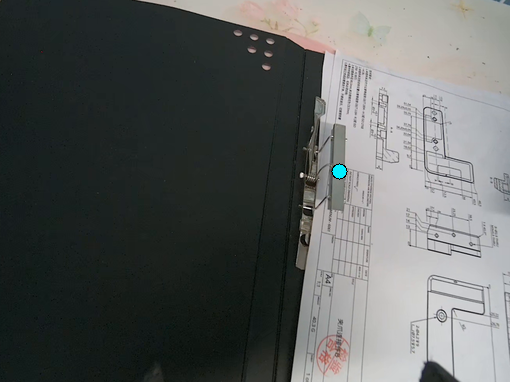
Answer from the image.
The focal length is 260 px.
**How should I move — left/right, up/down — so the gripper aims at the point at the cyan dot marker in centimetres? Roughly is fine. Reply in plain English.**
Shift it 4cm right and 3cm up.

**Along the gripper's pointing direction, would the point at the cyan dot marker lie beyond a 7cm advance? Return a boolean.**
True

